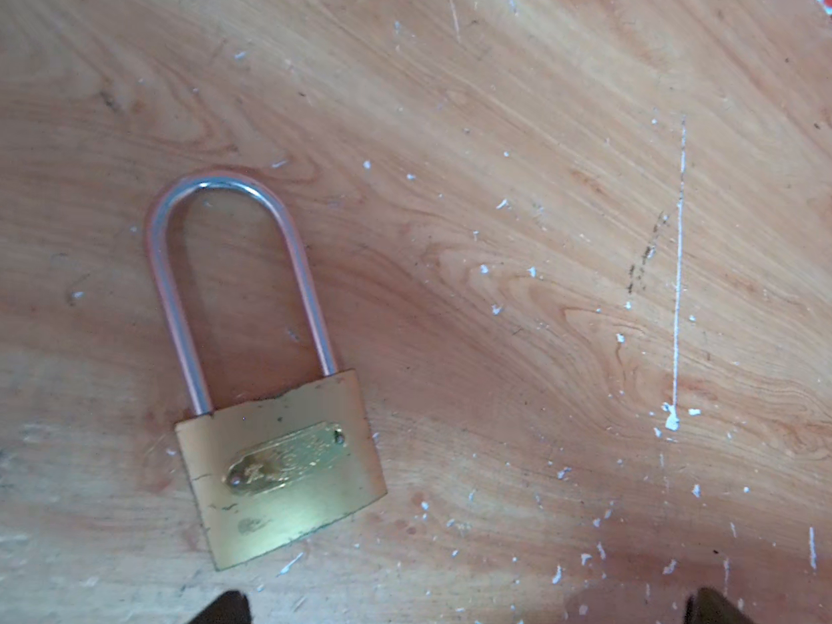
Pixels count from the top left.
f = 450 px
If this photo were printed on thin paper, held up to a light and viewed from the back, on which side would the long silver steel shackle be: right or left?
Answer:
right
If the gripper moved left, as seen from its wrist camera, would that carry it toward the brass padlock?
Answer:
yes
